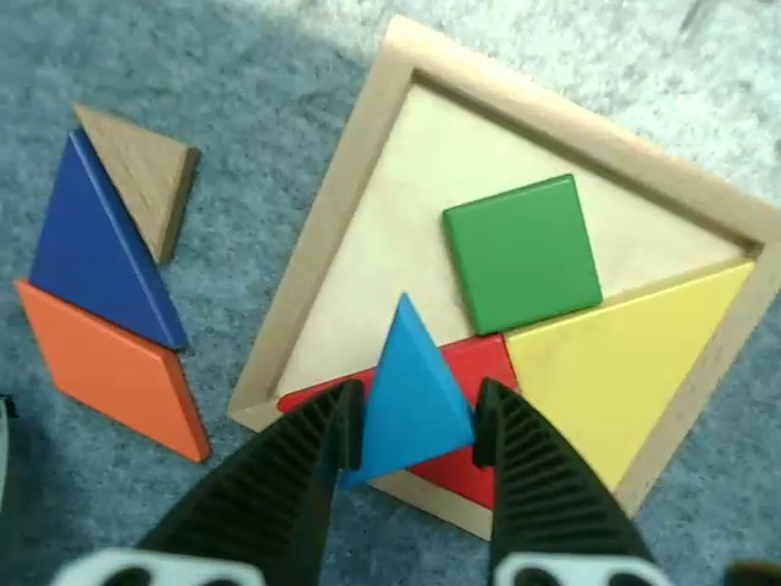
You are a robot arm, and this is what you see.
<question>Which way does the large red triangle at x=486, y=357 slide in the picture if it's pulled away from the large yellow triangle at x=622, y=368, right or left?</question>
<answer>left</answer>
<question>To drag the glossy green square toward the centre of the photo, which way should it be pulled, right or left?</question>
<answer>left</answer>
<question>Reading the image from its top edge downward, does the glossy green square come after the light blue flat triangle at x=408, y=380?</question>
<answer>no</answer>
<question>If y increases upward from the bottom of the image, is the y of the glossy green square minus the y of the large yellow triangle at x=622, y=368 negative or positive?</question>
<answer>positive</answer>
